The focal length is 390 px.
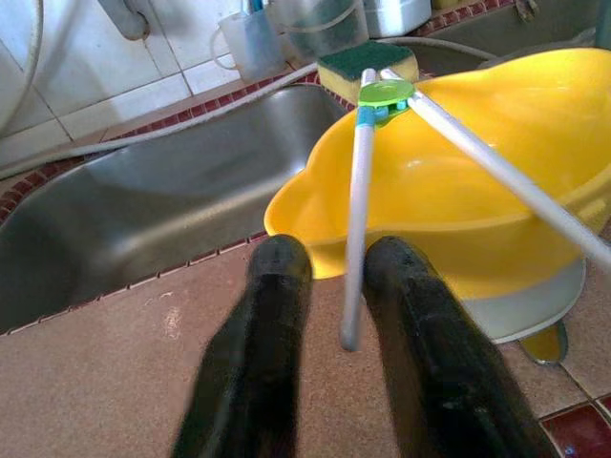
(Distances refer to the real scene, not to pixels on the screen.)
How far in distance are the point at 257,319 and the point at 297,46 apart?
463 millimetres

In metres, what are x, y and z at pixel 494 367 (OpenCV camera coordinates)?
(0.029, 0.022, 0.060)

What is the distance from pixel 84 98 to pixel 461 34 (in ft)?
1.723

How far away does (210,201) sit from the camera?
567mm

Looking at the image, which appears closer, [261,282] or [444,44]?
[261,282]

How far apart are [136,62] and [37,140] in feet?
0.608

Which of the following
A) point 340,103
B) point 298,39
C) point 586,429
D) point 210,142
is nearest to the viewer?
point 586,429

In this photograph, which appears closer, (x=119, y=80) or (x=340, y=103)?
(x=340, y=103)

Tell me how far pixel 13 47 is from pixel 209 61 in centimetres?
24.0

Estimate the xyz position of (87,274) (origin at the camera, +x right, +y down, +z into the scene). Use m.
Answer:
(-0.293, 0.065, 0.507)

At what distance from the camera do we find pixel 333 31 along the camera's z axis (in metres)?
0.449

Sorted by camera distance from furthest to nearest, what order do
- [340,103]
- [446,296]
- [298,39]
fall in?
1. [298,39]
2. [340,103]
3. [446,296]

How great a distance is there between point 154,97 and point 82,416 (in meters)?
0.488

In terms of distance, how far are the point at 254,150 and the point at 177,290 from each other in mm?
349

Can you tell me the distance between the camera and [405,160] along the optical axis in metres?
0.187

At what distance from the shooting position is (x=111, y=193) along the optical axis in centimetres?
52.4

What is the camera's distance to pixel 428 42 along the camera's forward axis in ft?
1.596

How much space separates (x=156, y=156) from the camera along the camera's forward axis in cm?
51.3

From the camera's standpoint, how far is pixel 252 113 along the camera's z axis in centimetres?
50.5

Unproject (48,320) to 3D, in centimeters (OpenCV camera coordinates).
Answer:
(-16.0, 5.8, 23.4)

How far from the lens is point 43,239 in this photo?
0.464 meters

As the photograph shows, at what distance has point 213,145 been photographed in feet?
1.712

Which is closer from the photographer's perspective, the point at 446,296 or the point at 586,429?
the point at 446,296
